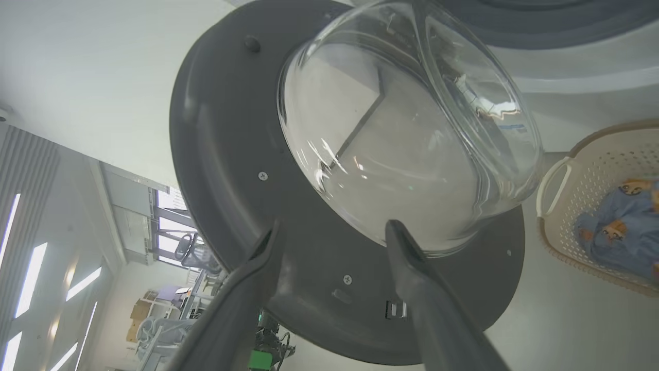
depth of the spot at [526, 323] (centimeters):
47.0
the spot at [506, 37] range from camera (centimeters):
32.5
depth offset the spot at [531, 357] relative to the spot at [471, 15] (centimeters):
10.6
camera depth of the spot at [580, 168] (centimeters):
38.4
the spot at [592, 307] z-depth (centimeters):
39.3
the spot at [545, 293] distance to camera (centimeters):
46.3
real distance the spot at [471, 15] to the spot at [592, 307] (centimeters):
49.7
